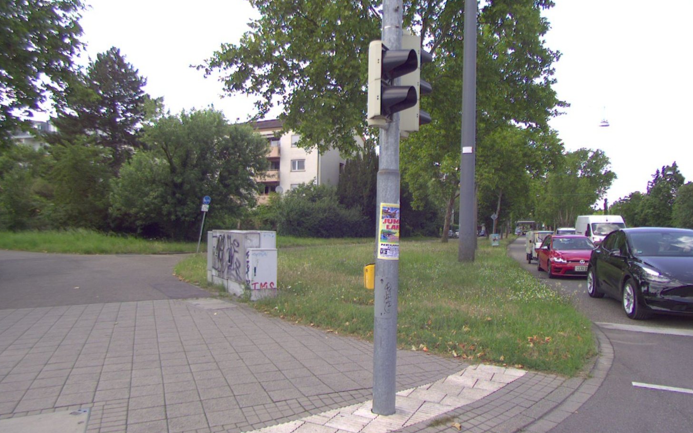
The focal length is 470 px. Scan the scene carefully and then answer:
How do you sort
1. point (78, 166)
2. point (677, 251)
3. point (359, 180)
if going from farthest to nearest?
point (359, 180), point (78, 166), point (677, 251)

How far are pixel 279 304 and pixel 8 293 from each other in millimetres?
6596

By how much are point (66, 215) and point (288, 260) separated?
21.5 metres

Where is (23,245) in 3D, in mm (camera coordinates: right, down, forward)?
(-15599, 1347, 22366)

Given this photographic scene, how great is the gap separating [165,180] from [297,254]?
12.3 m

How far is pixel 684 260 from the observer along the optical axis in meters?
8.24

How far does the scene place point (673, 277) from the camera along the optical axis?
25.7 feet

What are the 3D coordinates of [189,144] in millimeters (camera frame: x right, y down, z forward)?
(-8894, -3920, 26572)

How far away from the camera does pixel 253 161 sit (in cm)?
3231

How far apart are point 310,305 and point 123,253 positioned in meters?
17.6

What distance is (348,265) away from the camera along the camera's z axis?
15416mm

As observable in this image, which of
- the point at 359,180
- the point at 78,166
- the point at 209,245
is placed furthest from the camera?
the point at 359,180

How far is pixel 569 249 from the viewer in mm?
16041

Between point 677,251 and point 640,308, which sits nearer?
point 640,308

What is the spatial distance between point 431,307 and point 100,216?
3048cm

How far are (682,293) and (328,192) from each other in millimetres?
40864

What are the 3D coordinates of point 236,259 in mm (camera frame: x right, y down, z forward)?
(-2456, 930, 10431)

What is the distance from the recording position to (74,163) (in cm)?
3279

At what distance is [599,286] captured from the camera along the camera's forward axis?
10984mm

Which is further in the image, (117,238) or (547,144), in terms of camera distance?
(547,144)

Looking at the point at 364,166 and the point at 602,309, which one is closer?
the point at 602,309

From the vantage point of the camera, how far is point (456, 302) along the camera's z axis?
836cm

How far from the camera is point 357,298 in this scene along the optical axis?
30.9 feet
